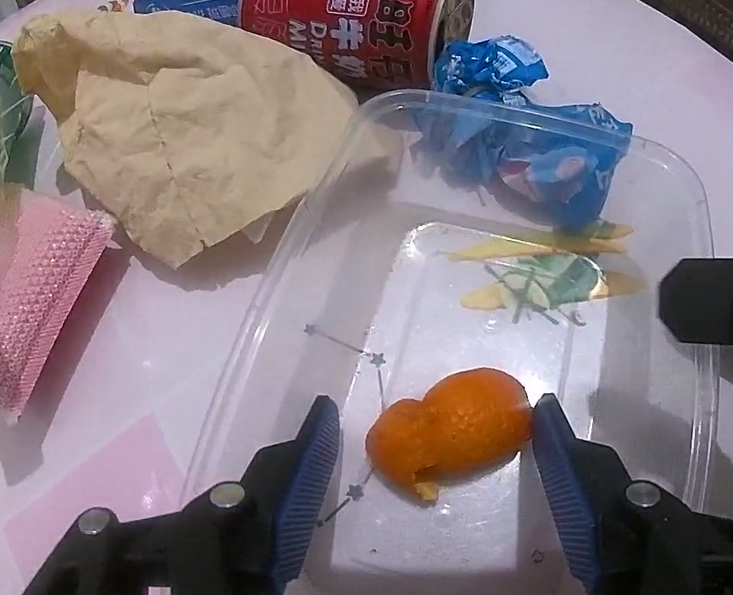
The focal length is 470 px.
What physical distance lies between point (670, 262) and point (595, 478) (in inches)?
4.38

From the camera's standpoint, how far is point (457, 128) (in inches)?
6.31

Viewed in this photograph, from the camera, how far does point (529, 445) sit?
128mm

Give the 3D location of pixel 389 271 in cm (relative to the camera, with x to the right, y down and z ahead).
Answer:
(0.8, -0.9, 16.1)

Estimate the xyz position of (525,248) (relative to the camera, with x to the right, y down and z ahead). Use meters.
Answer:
(0.056, -0.017, 0.158)

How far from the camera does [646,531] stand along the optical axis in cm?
6.0

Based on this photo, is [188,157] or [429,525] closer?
[429,525]

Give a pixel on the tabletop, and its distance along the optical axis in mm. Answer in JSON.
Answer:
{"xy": [127, 417], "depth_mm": 147}

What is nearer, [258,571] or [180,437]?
[258,571]

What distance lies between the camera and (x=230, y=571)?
6.3cm

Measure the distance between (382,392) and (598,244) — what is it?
94 millimetres

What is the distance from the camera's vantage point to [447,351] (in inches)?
5.71

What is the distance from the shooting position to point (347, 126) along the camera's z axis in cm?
16.4

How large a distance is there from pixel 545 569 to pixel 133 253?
0.613ft

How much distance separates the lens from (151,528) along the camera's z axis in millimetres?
75

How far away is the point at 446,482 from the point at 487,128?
0.389 feet

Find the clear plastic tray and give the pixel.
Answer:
(639, 365)

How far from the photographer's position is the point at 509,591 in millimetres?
110

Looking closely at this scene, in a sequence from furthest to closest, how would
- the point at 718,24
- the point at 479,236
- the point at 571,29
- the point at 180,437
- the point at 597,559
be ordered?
the point at 718,24 > the point at 571,29 > the point at 479,236 > the point at 180,437 > the point at 597,559
